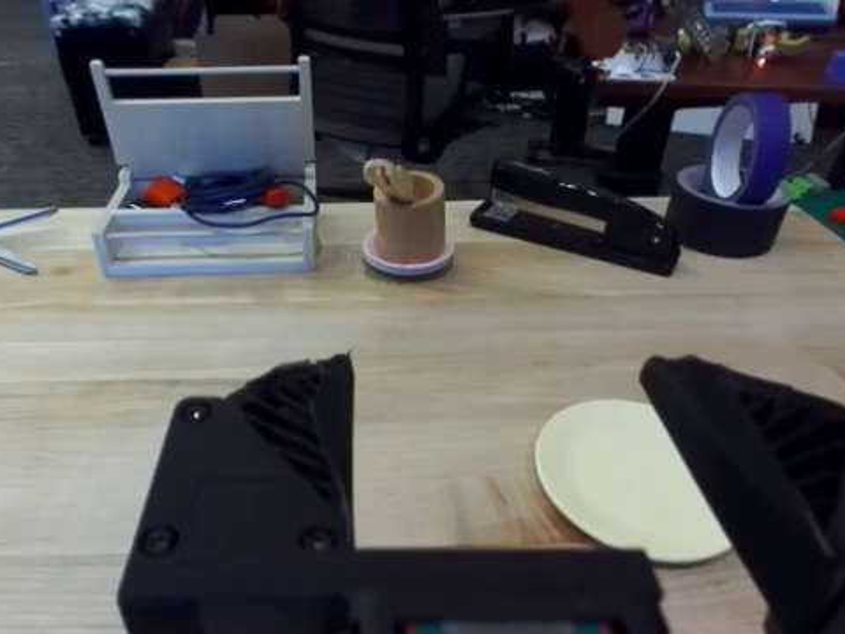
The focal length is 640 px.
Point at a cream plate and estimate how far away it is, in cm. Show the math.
Location: (615, 478)
Edge pixels: (574, 405), (663, 562)
Apparent size = √((663 - 574)² + (562 - 405)²) = 180 px
Real size ≈ 10.9 cm
Distance = focal length × real size / apparent size = 640 × 10.9 / 180 = 38.8 cm
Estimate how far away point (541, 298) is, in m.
0.519
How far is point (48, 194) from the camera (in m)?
2.751
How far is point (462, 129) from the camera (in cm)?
199.6
